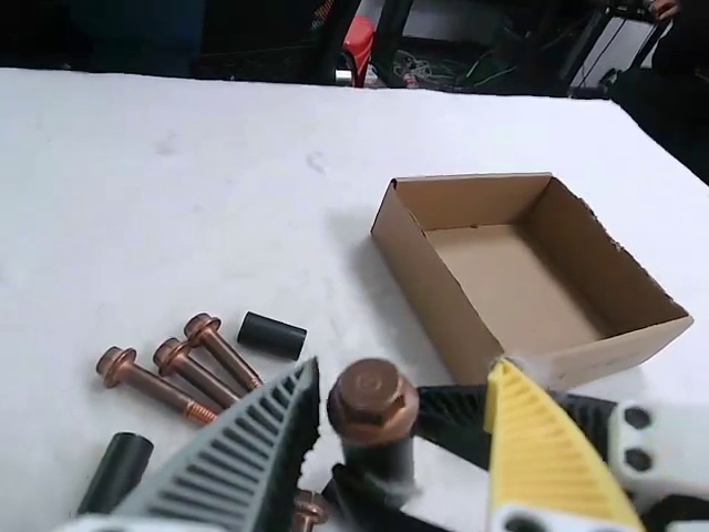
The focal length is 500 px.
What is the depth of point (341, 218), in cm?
42.3
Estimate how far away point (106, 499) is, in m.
0.222
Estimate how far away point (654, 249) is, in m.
0.542
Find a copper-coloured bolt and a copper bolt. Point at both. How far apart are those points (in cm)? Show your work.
Copper-coloured bolt: pixel (201, 329), depth ≈ 29.4 cm
Copper bolt: pixel (173, 359), depth ≈ 28.3 cm
Gap across the image ≈ 2.0 cm
Depth gap = 29.4 - 28.3 = 1.1 cm
Distance = √(gap across the image² + depth gap²) = √(2.0² + 1.1²) = 2.3 cm
